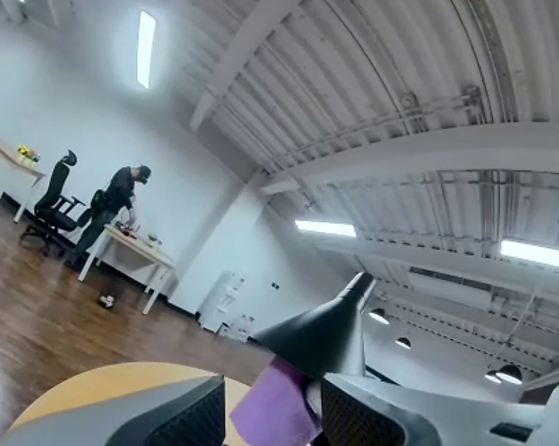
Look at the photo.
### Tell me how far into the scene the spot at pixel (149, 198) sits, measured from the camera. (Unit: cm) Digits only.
293.0

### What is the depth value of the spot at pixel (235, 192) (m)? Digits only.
3.715

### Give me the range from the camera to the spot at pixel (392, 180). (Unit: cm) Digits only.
234.7

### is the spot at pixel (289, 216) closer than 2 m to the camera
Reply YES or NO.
NO.

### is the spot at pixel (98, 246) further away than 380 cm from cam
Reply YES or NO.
NO.

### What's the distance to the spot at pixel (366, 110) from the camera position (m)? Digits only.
1.884

